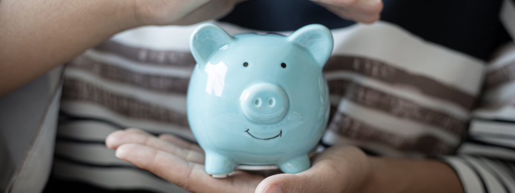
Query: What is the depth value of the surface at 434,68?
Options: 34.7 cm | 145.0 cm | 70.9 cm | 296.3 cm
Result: 34.7 cm
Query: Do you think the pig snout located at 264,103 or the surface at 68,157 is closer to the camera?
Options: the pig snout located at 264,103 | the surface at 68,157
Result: the pig snout located at 264,103
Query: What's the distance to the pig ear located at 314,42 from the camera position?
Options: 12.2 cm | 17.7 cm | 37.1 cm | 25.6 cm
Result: 25.6 cm
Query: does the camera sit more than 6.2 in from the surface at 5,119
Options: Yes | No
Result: Yes
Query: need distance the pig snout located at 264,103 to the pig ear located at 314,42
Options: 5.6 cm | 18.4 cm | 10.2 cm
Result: 5.6 cm
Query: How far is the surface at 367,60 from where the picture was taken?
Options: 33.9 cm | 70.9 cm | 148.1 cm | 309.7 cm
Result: 33.9 cm
